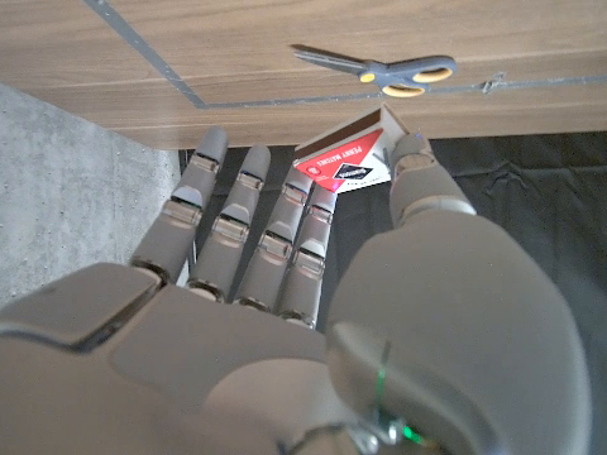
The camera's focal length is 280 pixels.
For the point at (x=171, y=164) and the point at (x=14, y=101), how much farther from the camera is the first? The gap is 15.3 in.
How far from the camera would you say the scissors at (x=381, y=68) is? The depth is 13.2 in.
Identify the one closer to the camera: the point at (x=32, y=187) or the point at (x=182, y=139). It's the point at (x=32, y=187).
How far away does the point at (x=501, y=152) sit from the point where this was shot? About 26.4 in.
Find the distance between the scissors at (x=381, y=68) and the point at (x=171, y=164). 23.9 in or so.
From this vantage point, how far off is the point at (x=89, y=238)? The point at (x=89, y=238) sits about 18.7 in away.
